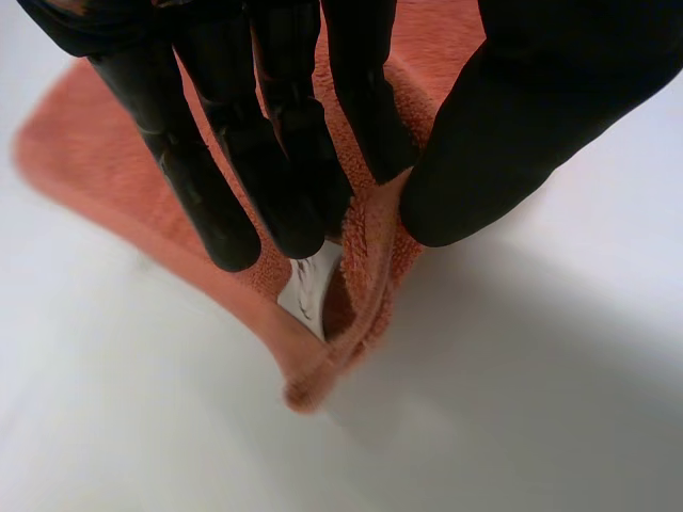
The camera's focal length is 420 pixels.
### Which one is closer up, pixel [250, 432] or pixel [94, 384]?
pixel [250, 432]

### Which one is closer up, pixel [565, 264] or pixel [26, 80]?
pixel [565, 264]

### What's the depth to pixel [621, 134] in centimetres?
18.8

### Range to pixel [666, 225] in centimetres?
17.2

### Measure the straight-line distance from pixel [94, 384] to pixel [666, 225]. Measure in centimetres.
29.9

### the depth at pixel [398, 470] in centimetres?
17.3

